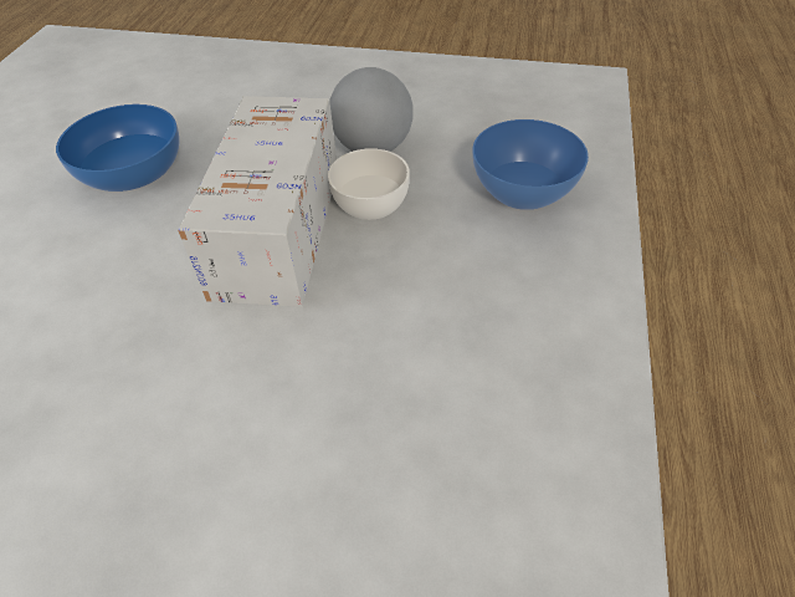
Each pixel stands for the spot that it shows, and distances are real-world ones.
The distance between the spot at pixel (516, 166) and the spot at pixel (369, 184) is 11.6 cm.
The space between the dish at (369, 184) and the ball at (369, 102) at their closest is 0.5 cm.
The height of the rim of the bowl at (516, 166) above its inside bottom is 2.9 cm.
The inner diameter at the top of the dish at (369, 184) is 5.6 cm.
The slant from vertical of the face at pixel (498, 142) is 22°.
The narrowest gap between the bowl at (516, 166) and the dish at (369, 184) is 4.7 cm.
